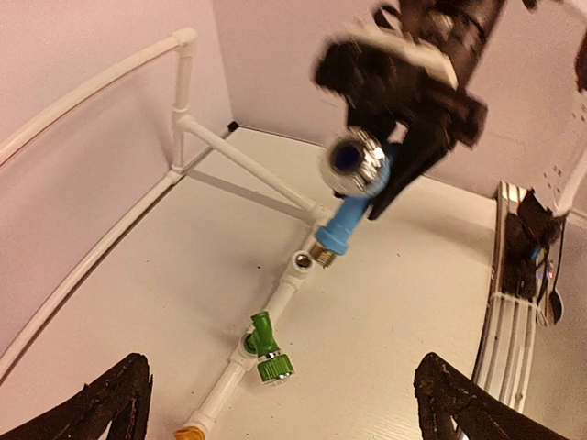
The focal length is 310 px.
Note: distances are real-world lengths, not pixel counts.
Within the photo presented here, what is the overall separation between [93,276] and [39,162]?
0.823ft

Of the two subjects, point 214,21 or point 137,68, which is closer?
point 137,68

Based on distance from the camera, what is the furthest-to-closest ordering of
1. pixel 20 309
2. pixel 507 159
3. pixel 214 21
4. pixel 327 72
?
pixel 214 21, pixel 507 159, pixel 20 309, pixel 327 72

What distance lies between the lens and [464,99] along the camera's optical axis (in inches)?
6.11

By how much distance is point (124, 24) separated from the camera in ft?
1.57

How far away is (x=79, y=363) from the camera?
1.379ft

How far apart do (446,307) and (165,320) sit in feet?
1.53

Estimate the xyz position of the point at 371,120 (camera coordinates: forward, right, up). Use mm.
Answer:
(185, 54, 59)

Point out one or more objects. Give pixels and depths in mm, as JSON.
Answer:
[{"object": "green plastic faucet", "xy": [264, 348], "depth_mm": 326}, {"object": "blue plastic tap-shaped faucet", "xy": [350, 213], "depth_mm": 197}]

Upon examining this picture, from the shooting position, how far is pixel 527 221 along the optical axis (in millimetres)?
418

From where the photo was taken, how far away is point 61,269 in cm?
53.1

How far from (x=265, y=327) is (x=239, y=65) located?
684 millimetres

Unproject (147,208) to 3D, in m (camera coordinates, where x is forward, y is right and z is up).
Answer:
(0.671, -0.318, 0.013)

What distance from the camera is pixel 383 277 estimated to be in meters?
0.51

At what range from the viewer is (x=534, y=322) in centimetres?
39.5

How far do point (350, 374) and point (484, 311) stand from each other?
0.832ft

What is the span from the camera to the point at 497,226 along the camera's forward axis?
54.6 centimetres

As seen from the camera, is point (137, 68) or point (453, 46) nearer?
point (453, 46)
